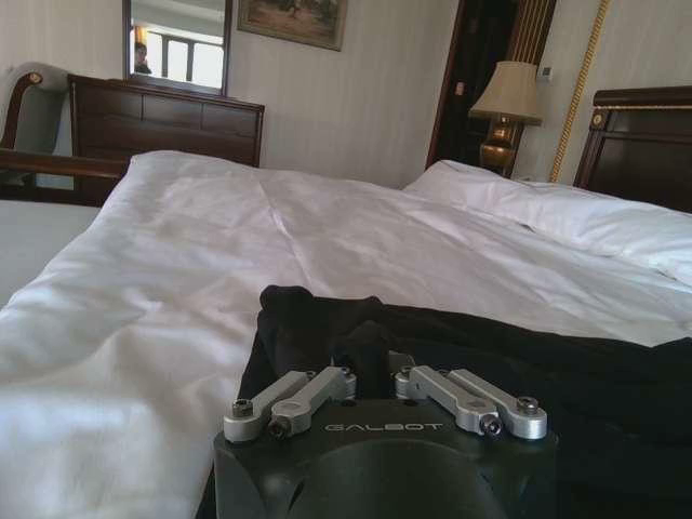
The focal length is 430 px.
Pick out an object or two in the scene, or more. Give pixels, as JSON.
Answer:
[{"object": "fabric", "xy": [454, 357]}]

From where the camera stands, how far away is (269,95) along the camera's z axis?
3319 millimetres

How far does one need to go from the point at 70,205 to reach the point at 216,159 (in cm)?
47.8

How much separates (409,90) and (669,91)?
6.987 feet

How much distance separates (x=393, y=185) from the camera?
12.780 ft

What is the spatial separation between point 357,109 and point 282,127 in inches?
25.45

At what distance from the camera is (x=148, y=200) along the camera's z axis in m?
0.84

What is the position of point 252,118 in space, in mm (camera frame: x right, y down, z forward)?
(-655, -999, 2891)

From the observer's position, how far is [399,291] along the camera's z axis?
1.863ft

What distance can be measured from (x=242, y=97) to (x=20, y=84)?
1.42m

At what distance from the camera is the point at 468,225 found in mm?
991

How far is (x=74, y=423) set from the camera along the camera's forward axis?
0.806 ft

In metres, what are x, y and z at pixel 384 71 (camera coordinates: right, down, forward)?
(0.293, -1.609, 3.538)

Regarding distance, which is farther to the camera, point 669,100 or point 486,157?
point 486,157

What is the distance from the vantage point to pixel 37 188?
2.89 metres

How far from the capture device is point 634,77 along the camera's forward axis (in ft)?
6.78

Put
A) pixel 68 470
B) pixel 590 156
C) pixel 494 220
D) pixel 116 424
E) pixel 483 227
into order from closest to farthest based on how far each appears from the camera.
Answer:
1. pixel 68 470
2. pixel 116 424
3. pixel 483 227
4. pixel 494 220
5. pixel 590 156

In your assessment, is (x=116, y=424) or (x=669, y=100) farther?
(x=669, y=100)
